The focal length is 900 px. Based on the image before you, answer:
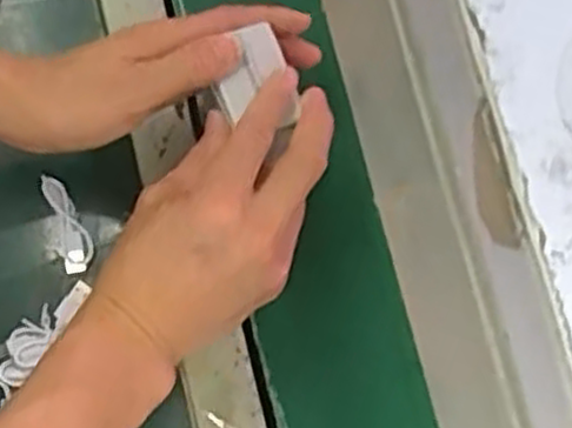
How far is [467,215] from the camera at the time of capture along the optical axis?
126mm

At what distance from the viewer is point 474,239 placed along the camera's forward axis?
0.125m

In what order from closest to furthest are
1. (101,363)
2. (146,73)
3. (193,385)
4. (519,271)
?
(519,271), (101,363), (146,73), (193,385)

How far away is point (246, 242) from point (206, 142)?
0.079 metres

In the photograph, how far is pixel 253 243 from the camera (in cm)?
43.4

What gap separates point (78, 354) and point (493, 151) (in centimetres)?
32.9

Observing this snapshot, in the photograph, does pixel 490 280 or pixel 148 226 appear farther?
pixel 148 226

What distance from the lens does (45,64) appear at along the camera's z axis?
18.17 inches

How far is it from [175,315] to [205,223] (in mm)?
47

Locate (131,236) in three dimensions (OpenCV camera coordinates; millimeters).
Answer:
(-77, 11, 441)

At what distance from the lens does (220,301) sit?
1.447 feet

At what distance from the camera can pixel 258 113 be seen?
1.581ft

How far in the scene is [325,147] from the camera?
1.559 feet

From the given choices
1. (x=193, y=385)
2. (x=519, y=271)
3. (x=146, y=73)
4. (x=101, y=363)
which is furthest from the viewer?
(x=193, y=385)

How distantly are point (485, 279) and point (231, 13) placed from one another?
15.92 inches

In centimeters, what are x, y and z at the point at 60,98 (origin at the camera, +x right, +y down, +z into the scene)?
(-11.7, -6.0, 46.1)

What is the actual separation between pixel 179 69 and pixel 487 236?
1.198ft

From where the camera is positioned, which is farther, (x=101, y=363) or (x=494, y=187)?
(x=101, y=363)

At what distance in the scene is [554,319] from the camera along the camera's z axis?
0.108 meters

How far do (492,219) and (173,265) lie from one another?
0.324 meters

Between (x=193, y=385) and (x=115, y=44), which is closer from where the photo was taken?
(x=115, y=44)

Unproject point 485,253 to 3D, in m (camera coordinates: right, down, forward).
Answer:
(0.027, 0.005, 0.123)

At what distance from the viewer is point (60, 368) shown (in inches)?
15.92
